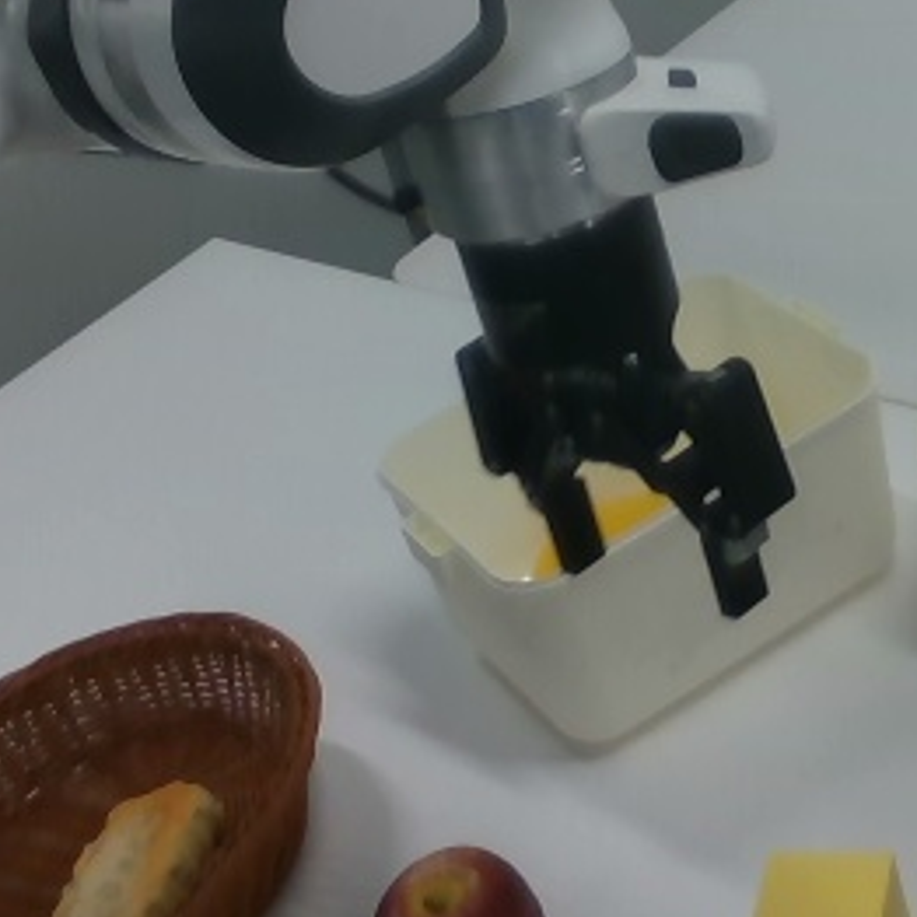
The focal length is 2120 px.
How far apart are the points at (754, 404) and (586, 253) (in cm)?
8.2
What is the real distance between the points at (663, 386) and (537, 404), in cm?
5.9
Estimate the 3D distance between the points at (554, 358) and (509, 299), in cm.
2.7
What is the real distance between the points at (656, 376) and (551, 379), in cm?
5.2
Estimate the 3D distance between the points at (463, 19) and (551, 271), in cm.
11.0
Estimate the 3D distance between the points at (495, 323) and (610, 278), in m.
0.048
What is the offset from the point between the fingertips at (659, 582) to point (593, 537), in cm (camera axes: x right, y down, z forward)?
-2.9, -1.5, 3.0
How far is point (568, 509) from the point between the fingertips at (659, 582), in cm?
5.0
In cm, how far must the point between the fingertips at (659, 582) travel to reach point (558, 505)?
5.3
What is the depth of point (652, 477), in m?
0.783
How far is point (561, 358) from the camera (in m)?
0.761
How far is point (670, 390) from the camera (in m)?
0.772
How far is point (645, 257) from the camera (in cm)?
76.5
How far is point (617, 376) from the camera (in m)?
0.778
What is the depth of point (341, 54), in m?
0.643
